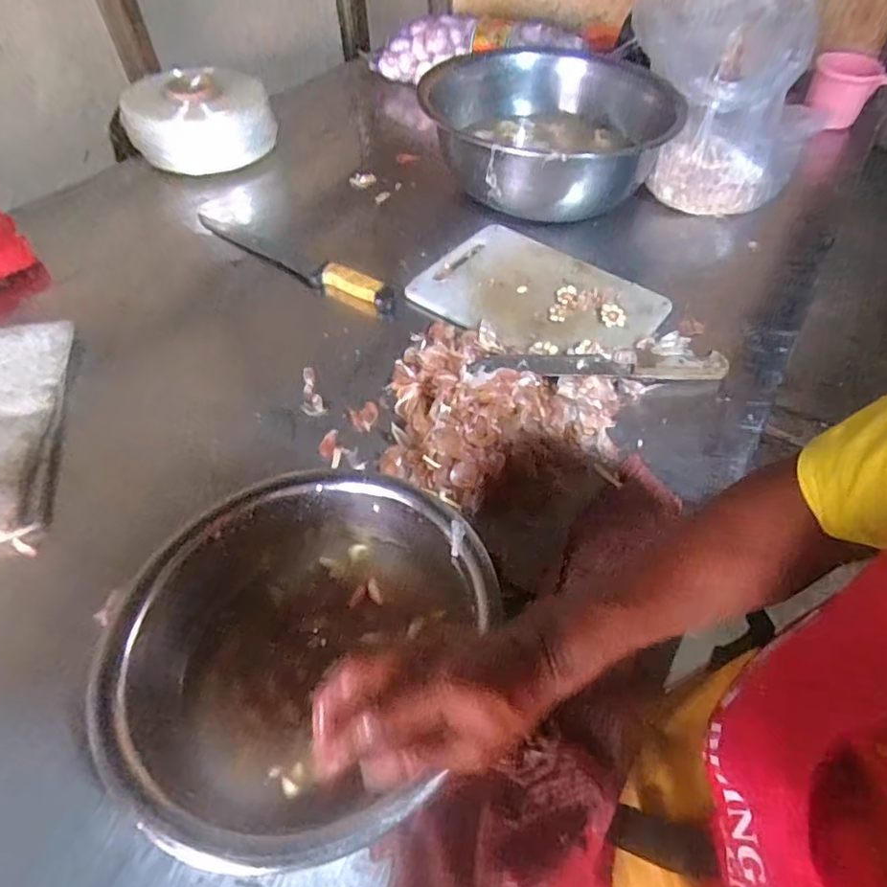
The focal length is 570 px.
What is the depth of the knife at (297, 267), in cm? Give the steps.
Opposite edges: (199, 219), (394, 305)
Physical size across the view: about 33.2 cm
Size in pixels = sqrt((394 - 199)^2 + (305 - 219)^2) = 213 px
Depth = focal length * physical size / size in pixels = 570 * 33.2 / 213 = 88.8 cm
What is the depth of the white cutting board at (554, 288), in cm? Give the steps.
Opposite edges: (439, 258), (638, 344)
Physical size across the view: about 32.4 cm
Size in pixels = sqrt((638 - 439)^2 + (344 - 258)^2) = 217 px
Depth = focal length * physical size / size in pixels = 570 * 32.4 / 217 = 85.1 cm
